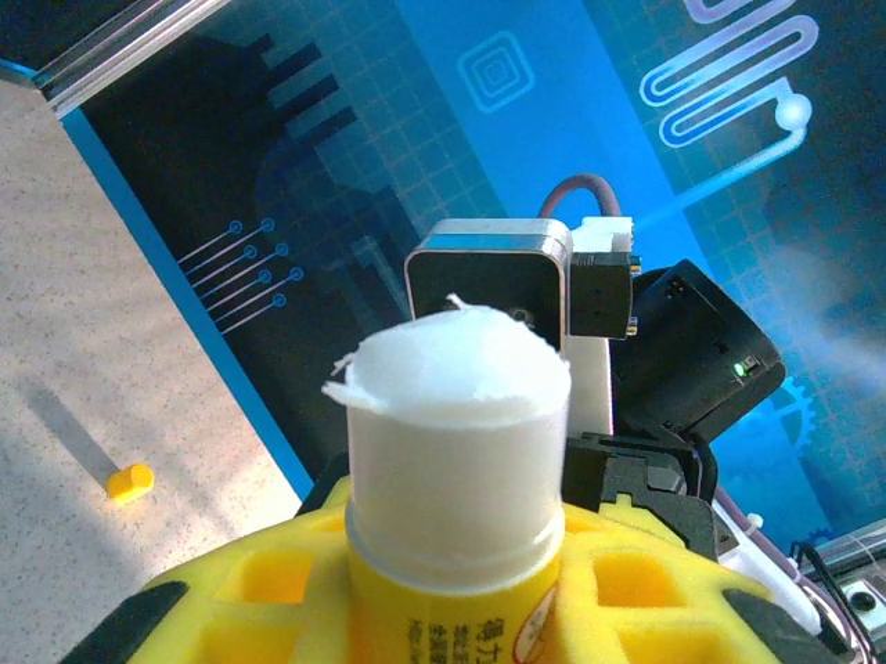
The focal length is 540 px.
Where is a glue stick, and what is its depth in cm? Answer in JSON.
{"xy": [453, 394], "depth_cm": 5.0}
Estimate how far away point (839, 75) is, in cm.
61.3
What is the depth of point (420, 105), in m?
0.662
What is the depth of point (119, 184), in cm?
69.8
